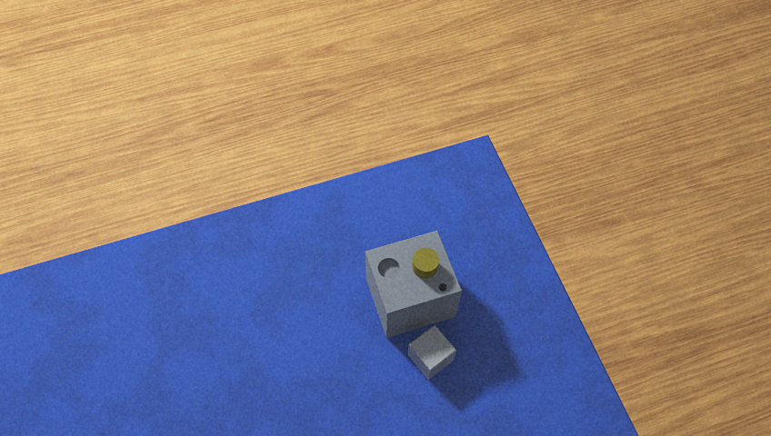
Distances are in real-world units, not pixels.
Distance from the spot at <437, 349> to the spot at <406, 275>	3.0 in
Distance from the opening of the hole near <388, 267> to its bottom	0.3 in
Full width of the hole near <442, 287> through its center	0.3 in
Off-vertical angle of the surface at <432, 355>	90 deg
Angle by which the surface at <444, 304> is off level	90 deg
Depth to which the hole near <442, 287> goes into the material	0.6 in
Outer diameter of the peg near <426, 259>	1.0 in
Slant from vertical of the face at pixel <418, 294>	90 deg
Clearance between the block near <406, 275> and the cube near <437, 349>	0.5 in
